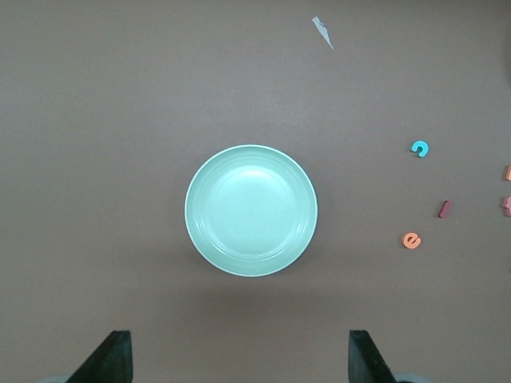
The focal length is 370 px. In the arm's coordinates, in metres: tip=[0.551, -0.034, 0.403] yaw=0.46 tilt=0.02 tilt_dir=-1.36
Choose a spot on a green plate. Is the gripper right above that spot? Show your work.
Green plate: at (249, 209)
Where the gripper would land: (259, 211)
Error right in the image ≈ -0.015 m
Error up in the image ≈ 0.003 m
Image right, in the arm's axes = (cos(yaw), sin(yaw)) = (cos(0.46), sin(0.46)) = (0.896, 0.444)
Image up, in the arm's axes = (-sin(yaw), cos(yaw)) = (-0.444, 0.896)
Move = error right × image right + error up × image up = -0.015 × (0.896, 0.444) + 0.003 × (-0.444, 0.896) = (-0.015, -0.004) m
Target = tip + move = (0.551, -0.034) + (-0.015, -0.004) = (0.536, -0.038) m
Distance to move = √((-0.015)² + (-0.004)²) = 0.016 m
Lined up (within 0.02 m)? 0.016 < 0.02, so yes
